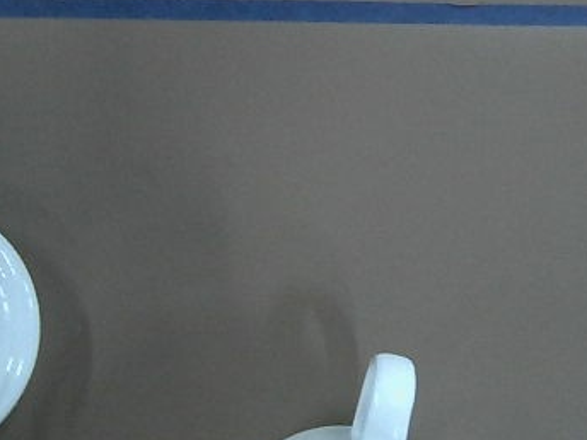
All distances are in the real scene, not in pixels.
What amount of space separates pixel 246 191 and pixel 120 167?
53 mm

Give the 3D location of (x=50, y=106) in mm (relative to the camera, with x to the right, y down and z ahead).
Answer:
(-101, -47, 350)

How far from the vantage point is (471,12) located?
350 millimetres

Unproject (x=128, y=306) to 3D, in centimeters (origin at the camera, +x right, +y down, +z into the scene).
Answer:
(-6.8, 3.6, 34.2)

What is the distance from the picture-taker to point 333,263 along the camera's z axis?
341 mm

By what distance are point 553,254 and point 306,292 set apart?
0.362 ft

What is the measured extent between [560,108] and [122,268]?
203 mm

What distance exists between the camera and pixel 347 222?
0.343 meters

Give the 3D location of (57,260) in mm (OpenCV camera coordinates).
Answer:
(-98, 17, 345)

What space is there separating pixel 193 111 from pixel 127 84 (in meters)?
0.030

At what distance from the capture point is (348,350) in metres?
0.338

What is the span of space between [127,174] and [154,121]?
25mm

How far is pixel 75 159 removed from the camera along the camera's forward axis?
1.141 feet

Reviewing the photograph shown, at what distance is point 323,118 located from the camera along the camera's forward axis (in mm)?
347

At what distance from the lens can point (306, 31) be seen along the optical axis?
0.350m

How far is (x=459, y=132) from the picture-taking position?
1.133ft

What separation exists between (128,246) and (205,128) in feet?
0.195

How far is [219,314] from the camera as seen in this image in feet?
1.117
